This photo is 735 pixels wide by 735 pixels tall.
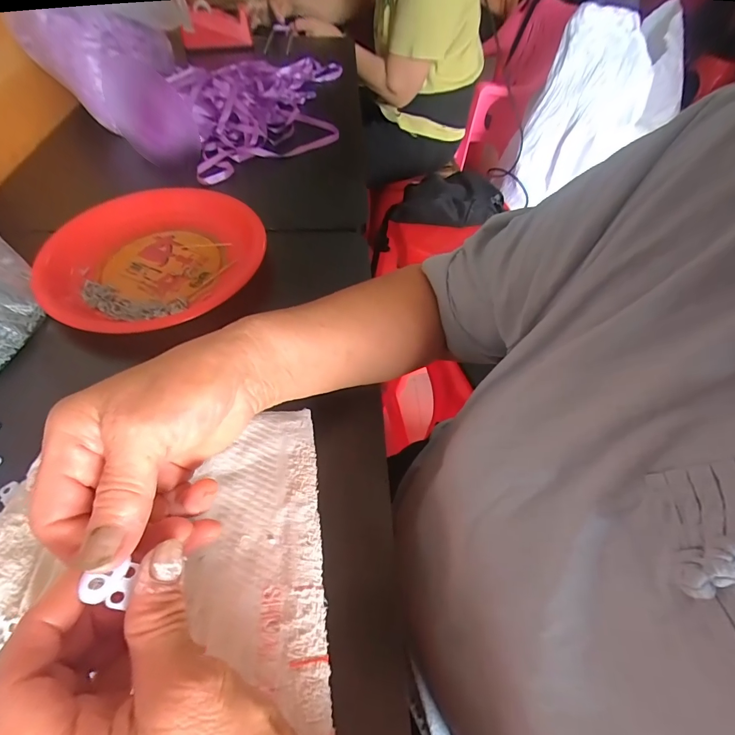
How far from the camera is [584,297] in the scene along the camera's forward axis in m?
0.22

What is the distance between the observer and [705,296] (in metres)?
0.17

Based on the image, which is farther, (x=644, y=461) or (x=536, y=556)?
(x=536, y=556)

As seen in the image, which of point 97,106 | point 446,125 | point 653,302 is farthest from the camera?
point 446,125

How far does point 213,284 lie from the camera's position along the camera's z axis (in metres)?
0.42

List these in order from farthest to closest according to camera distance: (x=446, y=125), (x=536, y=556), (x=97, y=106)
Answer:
(x=446, y=125) → (x=97, y=106) → (x=536, y=556)

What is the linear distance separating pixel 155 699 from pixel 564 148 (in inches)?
61.78

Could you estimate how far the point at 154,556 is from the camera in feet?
0.56

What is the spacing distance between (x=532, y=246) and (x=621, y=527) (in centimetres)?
16.7

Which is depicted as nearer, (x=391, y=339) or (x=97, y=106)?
(x=391, y=339)

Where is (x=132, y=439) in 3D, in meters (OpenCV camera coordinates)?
(-0.105, 0.032, 0.176)

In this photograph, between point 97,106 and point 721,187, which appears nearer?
point 721,187

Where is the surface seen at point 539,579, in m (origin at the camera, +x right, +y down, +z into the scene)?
(0.089, 0.109, 0.201)

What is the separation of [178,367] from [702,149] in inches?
10.40

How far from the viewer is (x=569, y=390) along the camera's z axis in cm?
21.3

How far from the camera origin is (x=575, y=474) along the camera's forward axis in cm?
19.9

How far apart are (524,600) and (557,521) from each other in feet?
0.15

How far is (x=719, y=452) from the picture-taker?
160 mm

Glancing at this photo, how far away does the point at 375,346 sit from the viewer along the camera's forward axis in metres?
0.30

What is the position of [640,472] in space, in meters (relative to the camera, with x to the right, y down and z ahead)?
(0.126, 0.048, 0.181)

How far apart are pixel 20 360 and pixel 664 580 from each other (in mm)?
502

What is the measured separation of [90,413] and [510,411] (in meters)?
0.23

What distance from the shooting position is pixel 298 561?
25.4cm
